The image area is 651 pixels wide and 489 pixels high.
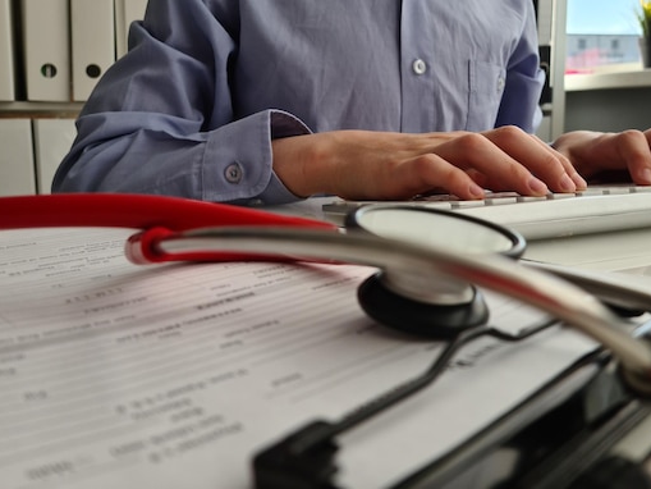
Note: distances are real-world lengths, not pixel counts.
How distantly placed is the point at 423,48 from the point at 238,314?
0.75 meters

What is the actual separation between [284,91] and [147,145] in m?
0.21

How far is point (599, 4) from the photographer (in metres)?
1.97

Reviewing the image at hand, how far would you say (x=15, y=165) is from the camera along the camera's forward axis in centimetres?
120

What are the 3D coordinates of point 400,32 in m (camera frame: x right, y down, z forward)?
(0.10, -0.27, 0.88)

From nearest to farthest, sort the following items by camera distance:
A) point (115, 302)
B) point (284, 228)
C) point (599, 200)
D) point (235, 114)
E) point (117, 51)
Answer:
point (284, 228)
point (115, 302)
point (599, 200)
point (235, 114)
point (117, 51)

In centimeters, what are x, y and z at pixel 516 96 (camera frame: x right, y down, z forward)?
(32, -25, 115)

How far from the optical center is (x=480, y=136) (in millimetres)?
542

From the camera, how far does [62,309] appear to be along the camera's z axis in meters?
0.26

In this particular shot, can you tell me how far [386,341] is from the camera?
207 millimetres

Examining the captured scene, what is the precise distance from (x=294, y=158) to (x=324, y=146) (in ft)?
0.10

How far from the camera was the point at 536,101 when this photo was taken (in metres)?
1.15

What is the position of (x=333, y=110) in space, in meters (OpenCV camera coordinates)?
(0.01, -0.17, 0.87)

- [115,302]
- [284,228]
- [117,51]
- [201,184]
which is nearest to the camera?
[284,228]

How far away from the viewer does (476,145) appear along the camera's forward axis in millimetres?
525

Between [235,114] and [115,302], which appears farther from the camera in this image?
[235,114]

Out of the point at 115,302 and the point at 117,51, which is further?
the point at 117,51

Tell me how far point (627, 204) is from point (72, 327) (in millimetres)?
404

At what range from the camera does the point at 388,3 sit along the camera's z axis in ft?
2.87

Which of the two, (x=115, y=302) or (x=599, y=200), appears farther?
(x=599, y=200)

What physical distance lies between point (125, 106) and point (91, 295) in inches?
20.7

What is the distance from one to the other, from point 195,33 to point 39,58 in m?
0.51

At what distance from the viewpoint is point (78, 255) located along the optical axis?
378 millimetres
